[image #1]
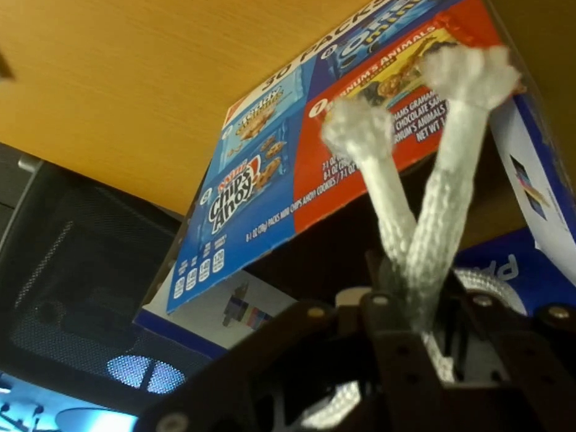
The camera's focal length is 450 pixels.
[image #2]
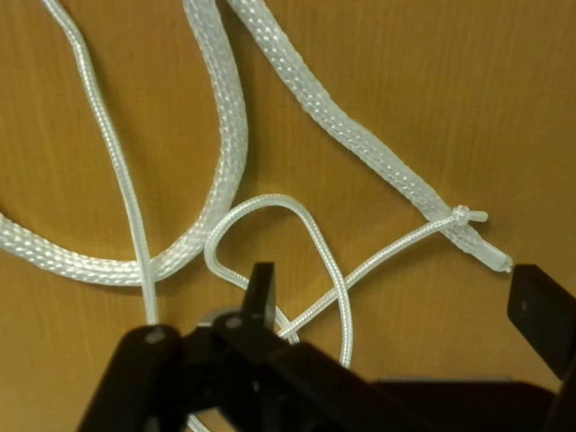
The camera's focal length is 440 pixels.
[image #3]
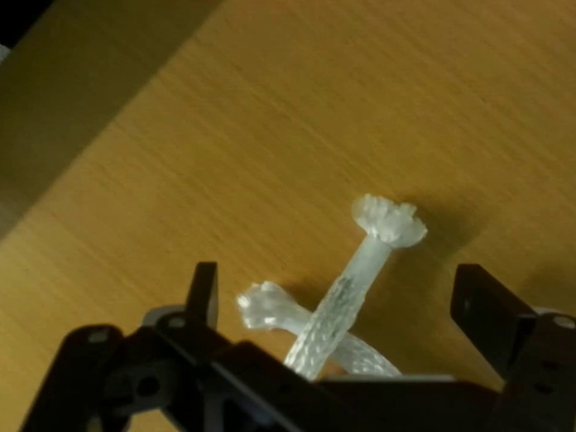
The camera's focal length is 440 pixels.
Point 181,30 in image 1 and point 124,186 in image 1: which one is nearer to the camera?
Point 181,30 in image 1

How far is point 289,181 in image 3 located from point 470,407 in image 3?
0.118 meters

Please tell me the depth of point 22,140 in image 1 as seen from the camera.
0.531 meters

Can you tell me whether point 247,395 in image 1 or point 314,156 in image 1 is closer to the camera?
Point 247,395 in image 1

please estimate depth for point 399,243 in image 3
0.173 meters

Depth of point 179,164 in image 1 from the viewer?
0.518 meters

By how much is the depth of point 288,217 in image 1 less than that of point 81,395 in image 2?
0.063 meters

